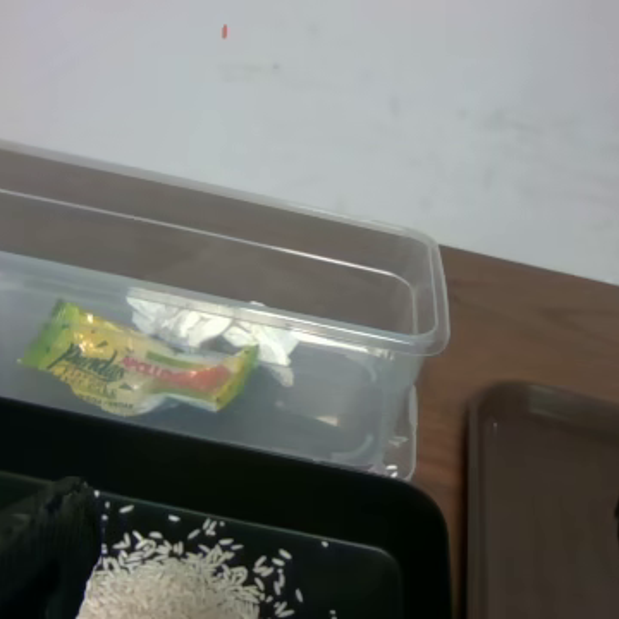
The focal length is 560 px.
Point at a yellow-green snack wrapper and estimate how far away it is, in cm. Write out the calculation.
Position in the image: (122, 370)
Edges: (32, 344), (238, 392)
Span in the image = sqrt((238 - 32)^2 + (392 - 344)^2) = 212 px
Physical span: about 10.3 cm
Distance from the camera = focal length * physical span / span in the image = 560 * 10.3 / 212 = 27.2 cm
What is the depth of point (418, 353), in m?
0.26
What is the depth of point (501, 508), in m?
0.31
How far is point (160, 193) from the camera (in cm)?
35.6
